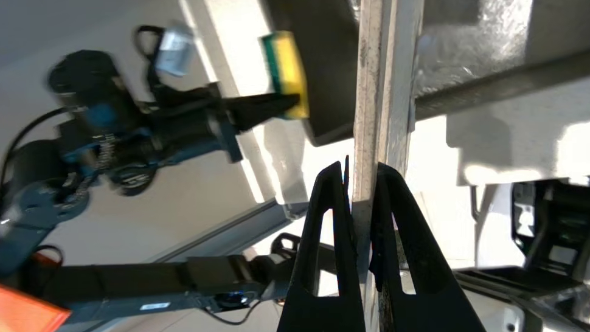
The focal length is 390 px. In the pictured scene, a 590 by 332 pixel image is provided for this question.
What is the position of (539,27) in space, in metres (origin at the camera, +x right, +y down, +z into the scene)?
(0.366, -0.208, 0.568)

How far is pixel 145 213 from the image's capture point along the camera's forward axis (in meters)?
0.740

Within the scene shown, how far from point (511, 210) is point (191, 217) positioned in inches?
38.65

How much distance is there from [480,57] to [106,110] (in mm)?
576

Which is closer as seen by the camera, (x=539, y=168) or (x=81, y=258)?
(x=539, y=168)

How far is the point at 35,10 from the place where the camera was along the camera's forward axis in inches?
26.46

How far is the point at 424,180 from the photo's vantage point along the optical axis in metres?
0.559

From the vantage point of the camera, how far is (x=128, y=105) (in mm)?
373

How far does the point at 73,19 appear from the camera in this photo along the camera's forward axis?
2.308 feet

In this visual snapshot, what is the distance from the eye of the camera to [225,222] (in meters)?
0.839

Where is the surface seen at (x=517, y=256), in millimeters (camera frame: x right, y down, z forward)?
(704, 285, 1172)

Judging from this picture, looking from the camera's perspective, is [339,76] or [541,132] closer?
[541,132]

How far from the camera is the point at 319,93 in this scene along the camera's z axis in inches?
31.10

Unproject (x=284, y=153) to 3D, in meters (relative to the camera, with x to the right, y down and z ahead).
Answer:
(-0.020, -0.023, 0.797)

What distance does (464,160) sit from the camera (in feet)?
1.681

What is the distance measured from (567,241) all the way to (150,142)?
1.141 metres

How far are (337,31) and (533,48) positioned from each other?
0.391 m

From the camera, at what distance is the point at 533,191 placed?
113.0 centimetres

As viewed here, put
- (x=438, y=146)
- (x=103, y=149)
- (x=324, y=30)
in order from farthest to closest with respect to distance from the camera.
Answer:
1. (x=324, y=30)
2. (x=438, y=146)
3. (x=103, y=149)

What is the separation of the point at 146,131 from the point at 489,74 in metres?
0.545

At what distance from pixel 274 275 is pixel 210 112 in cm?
42.3

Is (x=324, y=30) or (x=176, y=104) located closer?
(x=176, y=104)

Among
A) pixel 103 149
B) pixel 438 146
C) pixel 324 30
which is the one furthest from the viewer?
pixel 324 30
